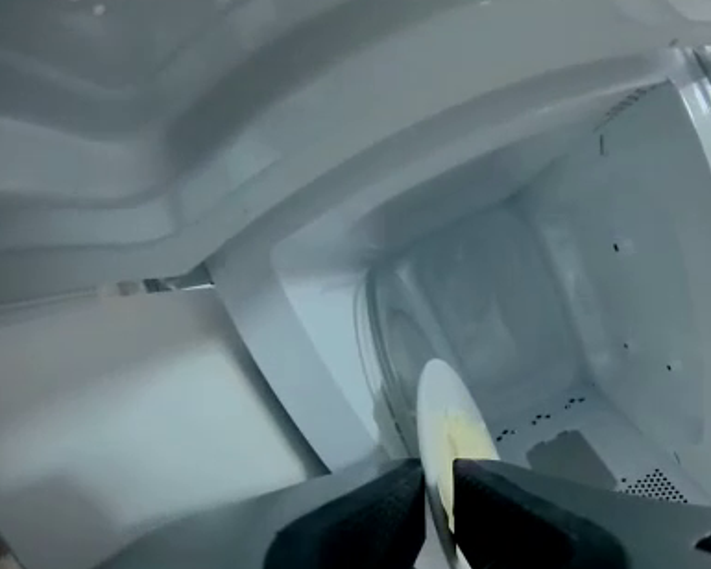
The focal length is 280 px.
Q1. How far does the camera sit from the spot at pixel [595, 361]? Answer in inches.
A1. 9.5 inches or so.

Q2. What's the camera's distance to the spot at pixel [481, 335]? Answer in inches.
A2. Close to 12.7 inches.

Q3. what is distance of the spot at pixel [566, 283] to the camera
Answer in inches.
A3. Looks like 10.4 inches.

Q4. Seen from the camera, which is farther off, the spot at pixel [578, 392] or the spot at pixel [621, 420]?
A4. The spot at pixel [578, 392] is the farther one.

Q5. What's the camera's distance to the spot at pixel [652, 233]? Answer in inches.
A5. 4.8 inches from the camera.

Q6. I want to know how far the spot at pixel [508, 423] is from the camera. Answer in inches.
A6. Its depth is about 11.7 inches.

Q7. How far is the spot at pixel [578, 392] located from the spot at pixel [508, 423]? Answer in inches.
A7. It's about 4.1 inches.

